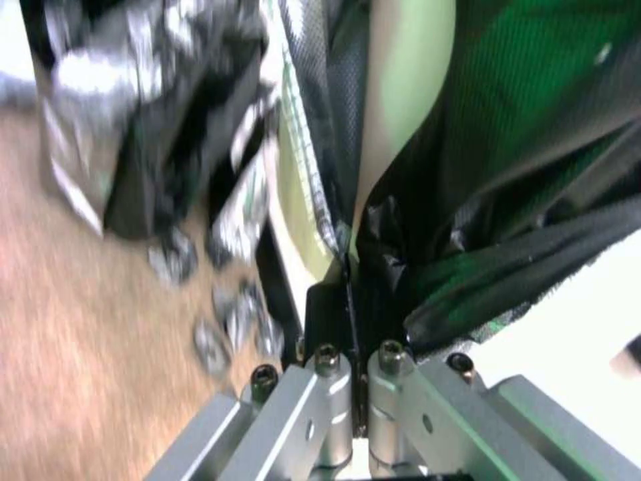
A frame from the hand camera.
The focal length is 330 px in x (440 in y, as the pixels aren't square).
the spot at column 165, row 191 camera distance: 368 millimetres
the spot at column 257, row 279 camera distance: 536 millimetres
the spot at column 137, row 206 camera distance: 354 millimetres
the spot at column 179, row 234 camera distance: 441 millimetres
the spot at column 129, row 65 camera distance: 333 millimetres
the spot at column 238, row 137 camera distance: 459 millimetres
